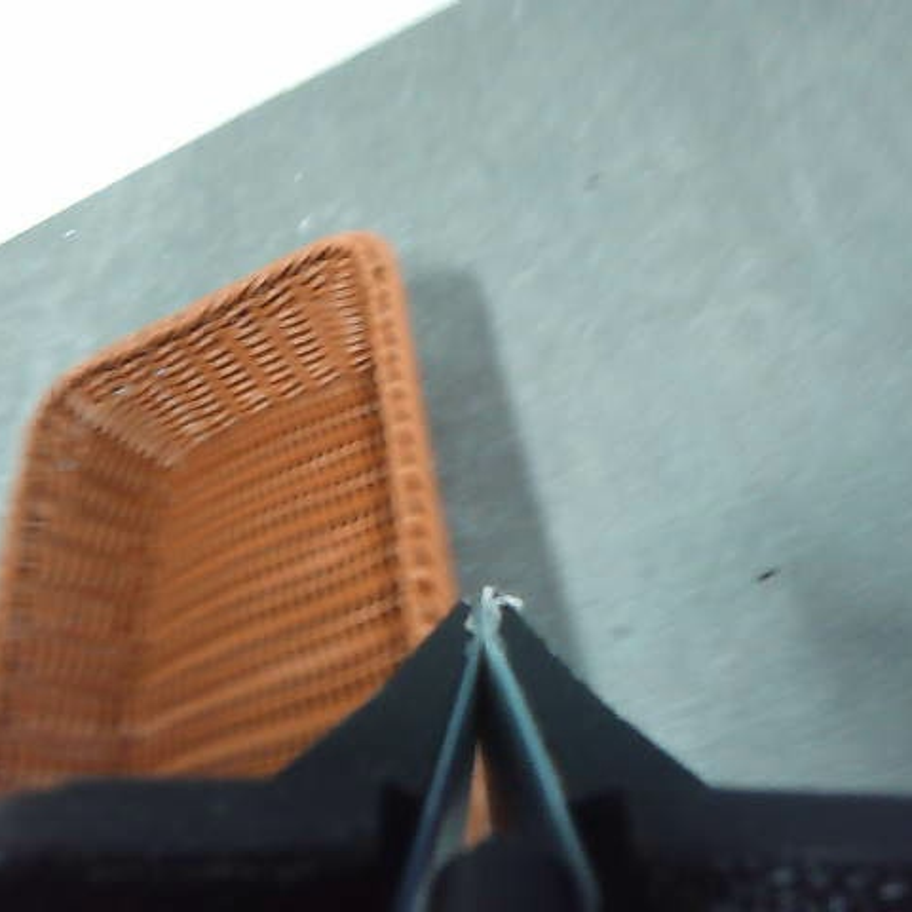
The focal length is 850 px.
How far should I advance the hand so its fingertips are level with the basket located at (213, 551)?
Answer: ~8.7in.
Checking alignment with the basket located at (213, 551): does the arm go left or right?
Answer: Left.
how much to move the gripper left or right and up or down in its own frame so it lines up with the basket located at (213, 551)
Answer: 4.8in left, then 4.1in down.
